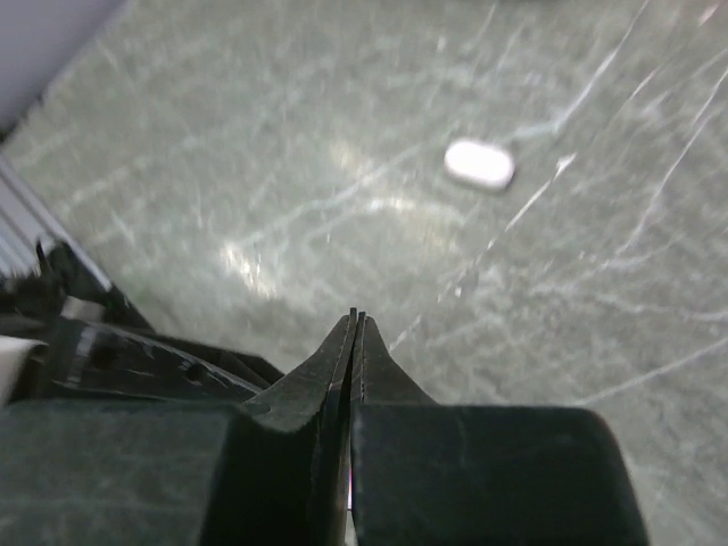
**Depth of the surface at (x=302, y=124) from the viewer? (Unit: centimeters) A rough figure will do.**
48 cm

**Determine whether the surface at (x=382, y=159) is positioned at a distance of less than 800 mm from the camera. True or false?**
True

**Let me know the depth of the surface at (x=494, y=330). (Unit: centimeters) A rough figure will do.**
43 cm

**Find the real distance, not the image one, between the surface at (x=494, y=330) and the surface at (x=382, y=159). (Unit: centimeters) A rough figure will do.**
20 cm

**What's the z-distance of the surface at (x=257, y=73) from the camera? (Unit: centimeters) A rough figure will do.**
49 cm

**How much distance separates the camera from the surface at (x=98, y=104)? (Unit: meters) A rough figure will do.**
0.52 m

